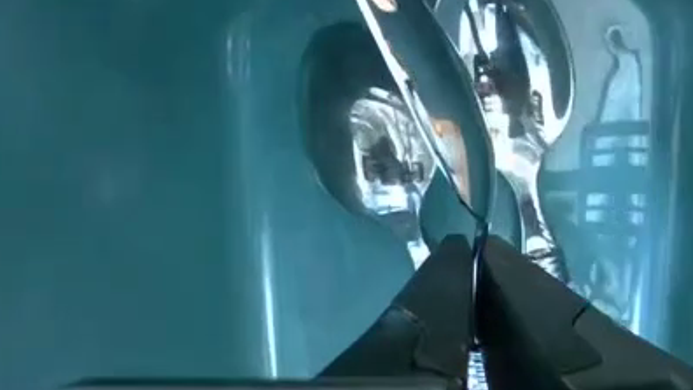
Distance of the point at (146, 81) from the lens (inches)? 4.6
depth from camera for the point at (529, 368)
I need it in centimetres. 6.8
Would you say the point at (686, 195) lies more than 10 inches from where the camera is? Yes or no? No
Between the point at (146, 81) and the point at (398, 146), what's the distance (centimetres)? 5.9
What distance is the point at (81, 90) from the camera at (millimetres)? 103
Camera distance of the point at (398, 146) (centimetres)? 14.1
